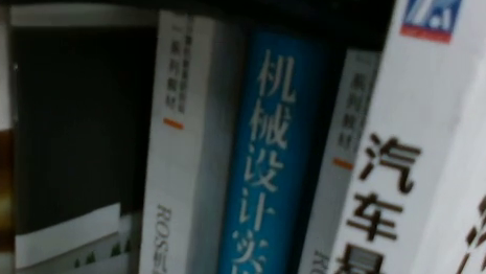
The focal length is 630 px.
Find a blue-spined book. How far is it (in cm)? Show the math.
Location: (262, 248)
Edges: (222, 241), (289, 251)
Span in pixels = √((289 - 222)² + (251 - 241)²) = 68 px
True span ≈ 1.8 cm
Distance = focal length × true span / span in pixels = 630 × 1.8 / 68 = 16.7 cm
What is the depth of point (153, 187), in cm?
16.2
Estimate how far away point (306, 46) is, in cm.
13.2
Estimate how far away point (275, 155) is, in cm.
14.5
